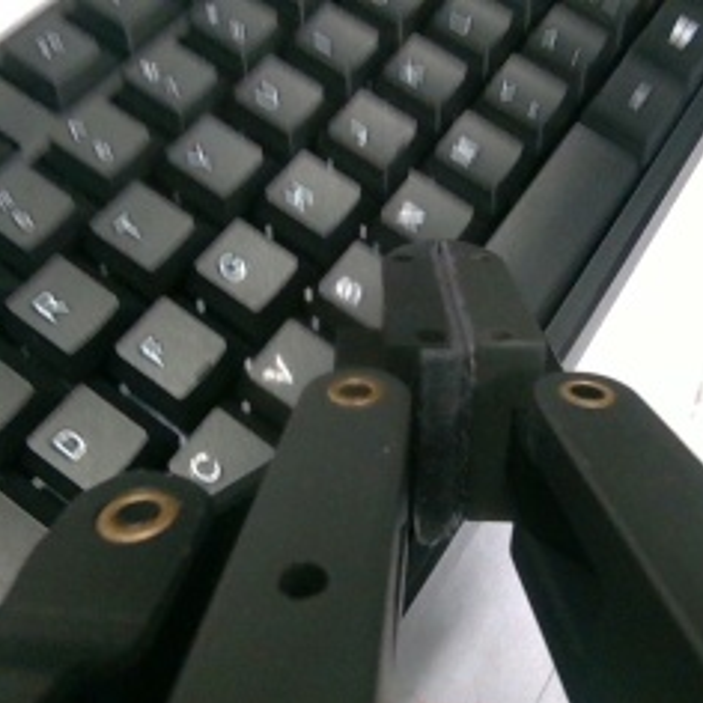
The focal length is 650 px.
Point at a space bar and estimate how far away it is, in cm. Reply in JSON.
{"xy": [549, 201], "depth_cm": 12.4}
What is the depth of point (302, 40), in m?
0.13
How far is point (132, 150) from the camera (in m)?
0.12
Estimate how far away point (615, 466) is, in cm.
6.4
